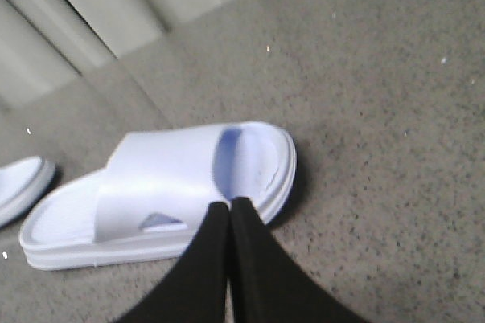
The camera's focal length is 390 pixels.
how much do we shift the wrist sideways to center the fingers on the slipper at (137, 210)
[m]
Left 0.057 m.
Does the TCP fall short of the slipper at (137, 210) after 0.052 m along its heading?
Yes.
